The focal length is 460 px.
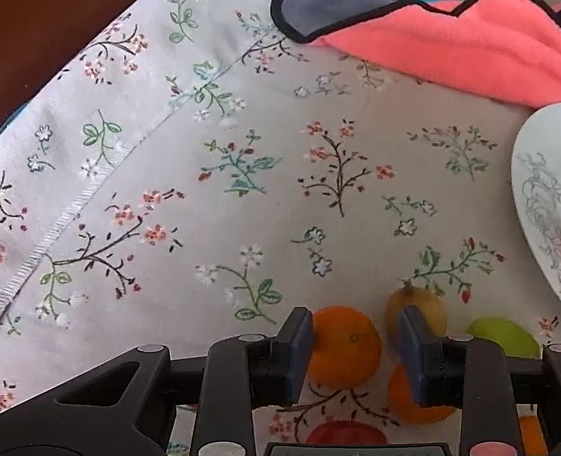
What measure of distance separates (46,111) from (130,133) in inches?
1.96

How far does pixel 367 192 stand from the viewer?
0.23 metres

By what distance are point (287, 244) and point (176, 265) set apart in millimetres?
52

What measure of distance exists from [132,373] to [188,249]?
11.8cm

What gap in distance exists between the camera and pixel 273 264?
20.9 centimetres

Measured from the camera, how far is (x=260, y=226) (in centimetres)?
21.8

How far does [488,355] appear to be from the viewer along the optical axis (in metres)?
0.09

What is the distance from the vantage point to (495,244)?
223 millimetres

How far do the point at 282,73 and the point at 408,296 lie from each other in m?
0.17

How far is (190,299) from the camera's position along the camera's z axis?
0.653ft

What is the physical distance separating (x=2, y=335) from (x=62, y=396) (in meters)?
0.14

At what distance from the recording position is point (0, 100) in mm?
197

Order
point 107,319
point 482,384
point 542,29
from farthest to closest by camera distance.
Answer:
point 542,29, point 107,319, point 482,384

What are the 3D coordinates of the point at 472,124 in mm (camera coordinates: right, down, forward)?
(121, -66, 272)

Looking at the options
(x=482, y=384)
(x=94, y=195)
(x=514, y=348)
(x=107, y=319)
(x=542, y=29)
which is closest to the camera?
(x=482, y=384)

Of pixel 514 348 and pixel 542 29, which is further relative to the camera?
pixel 542 29

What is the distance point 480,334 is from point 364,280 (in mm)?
58

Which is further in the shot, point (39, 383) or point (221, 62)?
point (221, 62)

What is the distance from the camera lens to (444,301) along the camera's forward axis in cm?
20.4

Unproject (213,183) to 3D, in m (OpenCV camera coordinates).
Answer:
(-0.034, -0.022, 0.229)

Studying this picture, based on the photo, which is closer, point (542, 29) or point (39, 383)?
point (39, 383)

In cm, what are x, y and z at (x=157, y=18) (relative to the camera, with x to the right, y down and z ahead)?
(-7.5, -12.0, 24.5)

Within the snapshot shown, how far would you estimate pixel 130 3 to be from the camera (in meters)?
0.25
